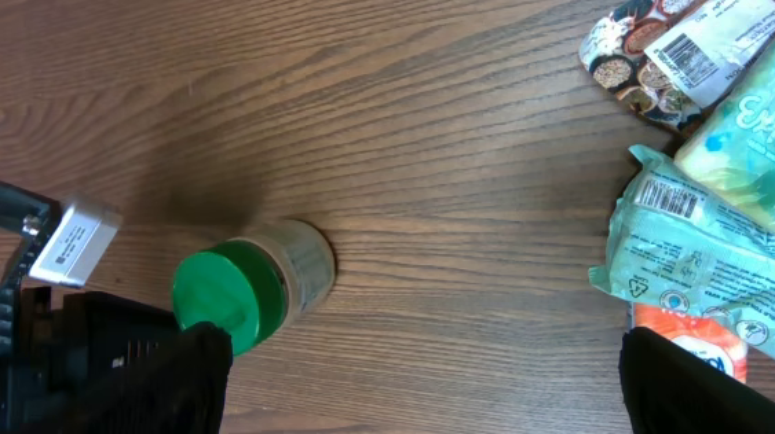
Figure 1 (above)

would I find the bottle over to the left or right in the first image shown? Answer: left
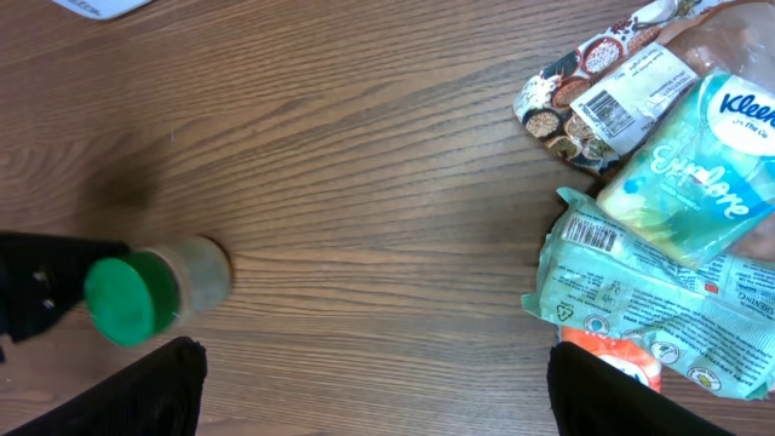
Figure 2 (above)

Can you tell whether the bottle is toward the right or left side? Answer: left
